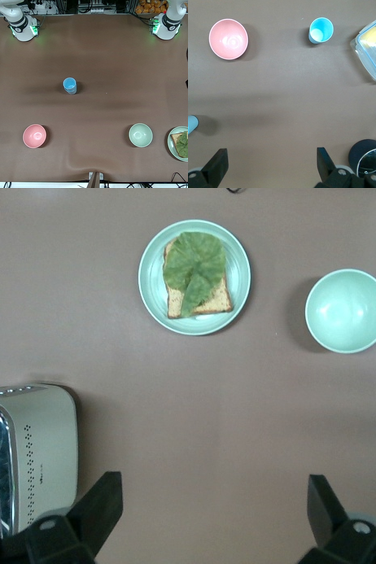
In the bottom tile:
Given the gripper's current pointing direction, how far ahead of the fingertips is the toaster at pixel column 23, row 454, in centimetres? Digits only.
28.8
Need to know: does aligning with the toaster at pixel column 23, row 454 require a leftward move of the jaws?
Yes
